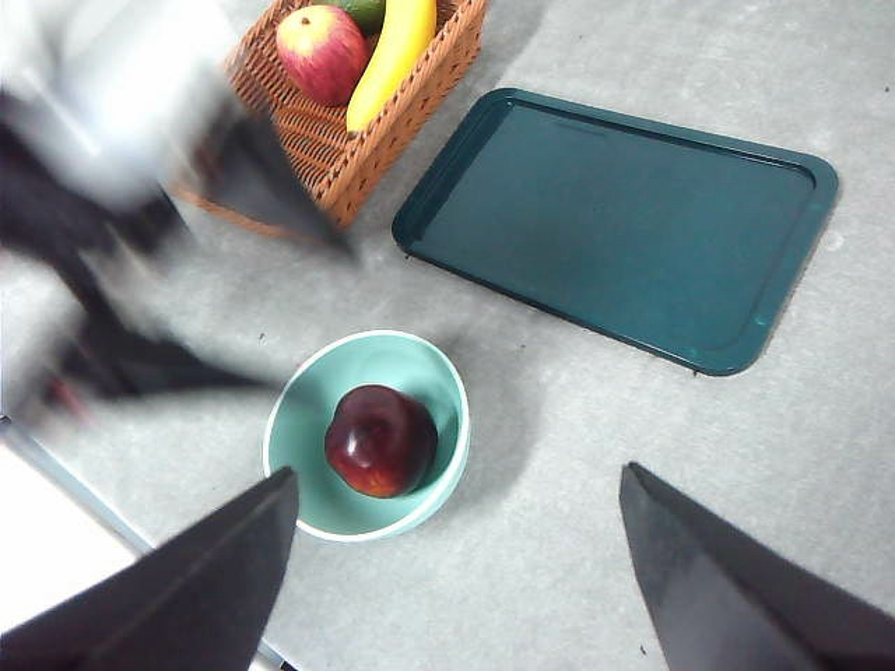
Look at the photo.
Prompt: Which image half, right or left, should the arm drop a lid in so it is on the other side from the part of the dark tray located at (663, 236)?
Response: left

Prompt: Left or right: which direction should I push the dark tray located at (663, 236) to widen its gap from the photo's centre line?
Response: right

